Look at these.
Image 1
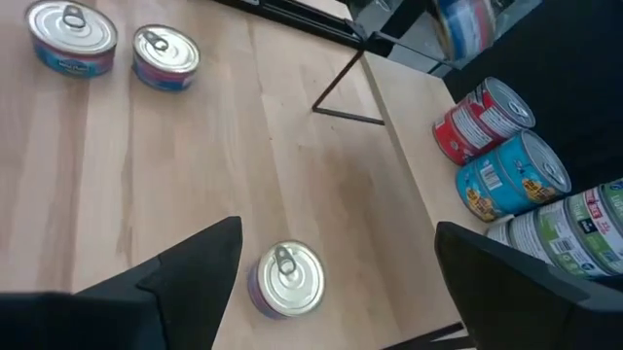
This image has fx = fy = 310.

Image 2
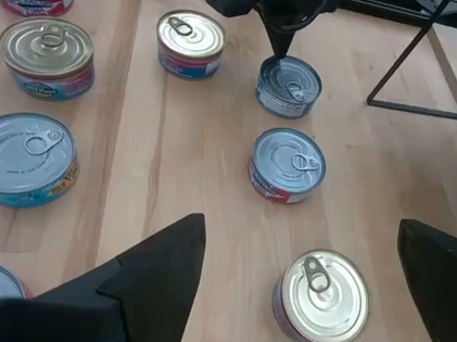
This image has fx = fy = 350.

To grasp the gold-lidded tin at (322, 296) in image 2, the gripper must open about 3 inches.
